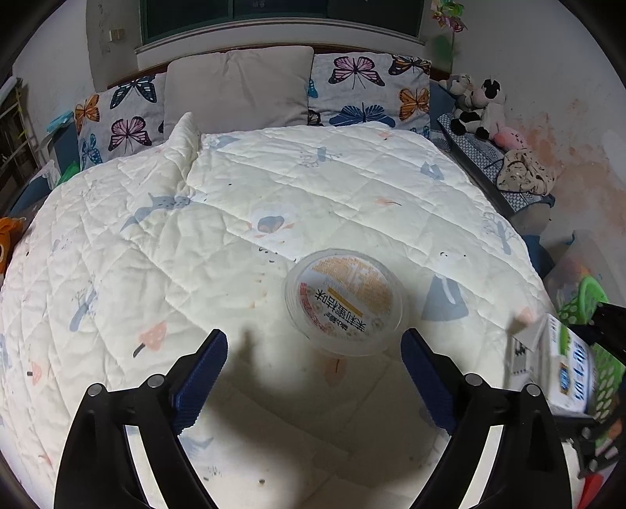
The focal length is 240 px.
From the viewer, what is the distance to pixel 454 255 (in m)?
0.191

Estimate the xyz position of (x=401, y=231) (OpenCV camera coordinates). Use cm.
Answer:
(7.9, -3.1, 20.3)

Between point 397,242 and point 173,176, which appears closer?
point 397,242

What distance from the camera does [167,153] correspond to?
0.233 metres

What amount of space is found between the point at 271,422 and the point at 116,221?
246 mm

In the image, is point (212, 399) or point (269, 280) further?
point (269, 280)

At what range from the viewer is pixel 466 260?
0.189 meters

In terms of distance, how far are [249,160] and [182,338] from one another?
21.1 cm

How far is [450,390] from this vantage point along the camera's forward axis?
0.065m

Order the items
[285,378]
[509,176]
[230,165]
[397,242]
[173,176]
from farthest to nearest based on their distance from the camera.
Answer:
[509,176]
[230,165]
[173,176]
[397,242]
[285,378]

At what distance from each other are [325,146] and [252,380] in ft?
0.923

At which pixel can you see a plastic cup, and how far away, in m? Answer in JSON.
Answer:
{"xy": [344, 300], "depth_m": 0.127}

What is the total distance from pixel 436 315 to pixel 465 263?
0.069m

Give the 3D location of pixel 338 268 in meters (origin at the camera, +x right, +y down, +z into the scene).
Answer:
(0.015, 0.001, 0.137)

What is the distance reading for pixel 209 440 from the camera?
10.1 cm

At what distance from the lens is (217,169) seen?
0.245 meters

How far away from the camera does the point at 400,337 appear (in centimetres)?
14.6

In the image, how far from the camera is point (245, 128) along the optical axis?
748 millimetres
